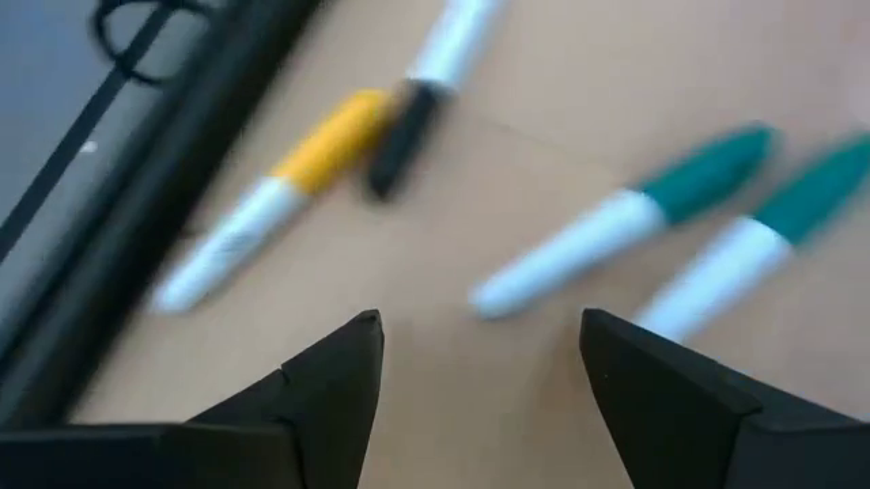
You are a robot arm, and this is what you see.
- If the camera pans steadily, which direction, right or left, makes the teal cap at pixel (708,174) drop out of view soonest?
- left
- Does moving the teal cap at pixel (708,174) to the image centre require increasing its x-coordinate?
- no
